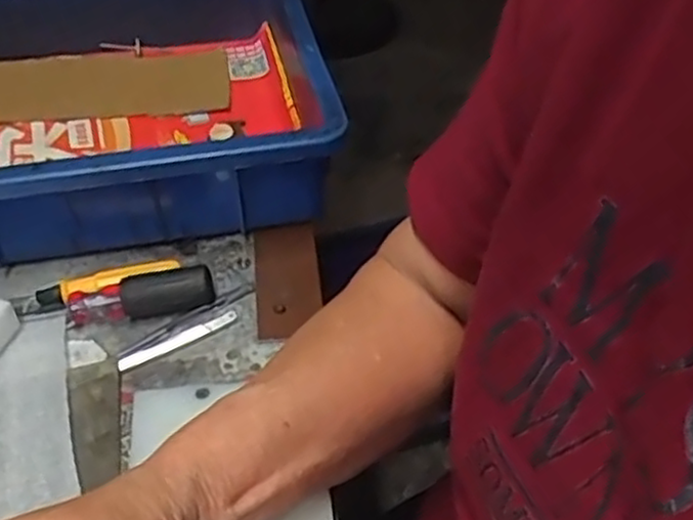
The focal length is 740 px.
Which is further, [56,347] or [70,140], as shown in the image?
[70,140]

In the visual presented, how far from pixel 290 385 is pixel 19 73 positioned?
464mm

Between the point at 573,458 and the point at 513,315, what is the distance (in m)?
0.051

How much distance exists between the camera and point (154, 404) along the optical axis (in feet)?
1.229

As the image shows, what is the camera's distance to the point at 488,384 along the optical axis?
27.0 centimetres

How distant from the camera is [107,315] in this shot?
423mm

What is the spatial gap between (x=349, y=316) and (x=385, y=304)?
18 mm

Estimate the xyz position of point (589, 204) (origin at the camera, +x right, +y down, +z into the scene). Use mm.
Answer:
(74, -17, 225)

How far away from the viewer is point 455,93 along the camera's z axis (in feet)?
7.329

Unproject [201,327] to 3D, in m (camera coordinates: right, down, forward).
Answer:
(-0.082, 0.038, 0.415)

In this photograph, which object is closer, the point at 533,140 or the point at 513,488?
the point at 533,140

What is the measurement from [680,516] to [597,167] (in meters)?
0.099

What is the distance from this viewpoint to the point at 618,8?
209 mm

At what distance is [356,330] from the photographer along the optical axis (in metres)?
0.334

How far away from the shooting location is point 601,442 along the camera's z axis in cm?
22.9

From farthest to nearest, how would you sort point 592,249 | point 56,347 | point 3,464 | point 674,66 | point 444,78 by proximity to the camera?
point 444,78 → point 56,347 → point 3,464 → point 592,249 → point 674,66

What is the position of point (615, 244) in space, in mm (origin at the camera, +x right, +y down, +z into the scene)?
(80, -5, 219)

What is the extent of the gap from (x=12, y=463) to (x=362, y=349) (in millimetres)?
177

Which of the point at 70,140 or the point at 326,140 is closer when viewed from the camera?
the point at 326,140

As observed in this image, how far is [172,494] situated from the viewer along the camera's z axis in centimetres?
25.7

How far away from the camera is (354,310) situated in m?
0.345

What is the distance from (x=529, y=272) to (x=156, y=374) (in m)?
0.229

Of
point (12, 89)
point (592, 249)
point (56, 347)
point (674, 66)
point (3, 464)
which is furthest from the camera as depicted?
point (12, 89)
